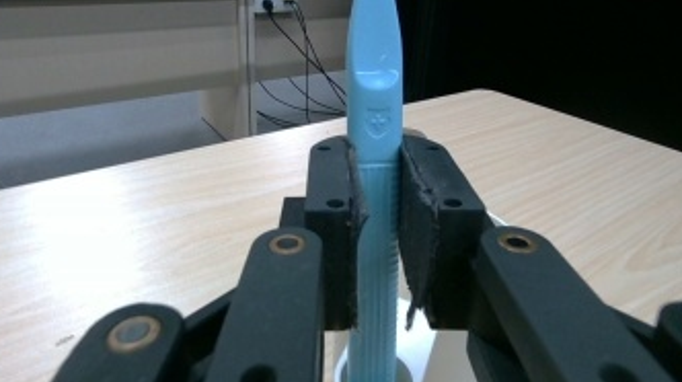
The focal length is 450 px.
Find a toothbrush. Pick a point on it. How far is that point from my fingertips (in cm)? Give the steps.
Where the fingertips would meet: pixel (377, 171), depth ≈ 11.4 cm
Toothbrush: pixel (372, 150), depth ≈ 9.7 cm
Ahead = object depth - fingertip depth = 9.7 - 11.4 = -1.7 cm
Right of the fingertips ≈ -0.2 cm
Down from the fingertips ≈ -0.6 cm
Total distance = √(ahead² + right² + down²) = √((-1.7)² + (-0.2)² + (-0.6)²) = 1.8 cm
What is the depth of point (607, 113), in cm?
100.7
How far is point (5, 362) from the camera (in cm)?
22.5
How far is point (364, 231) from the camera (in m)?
0.10
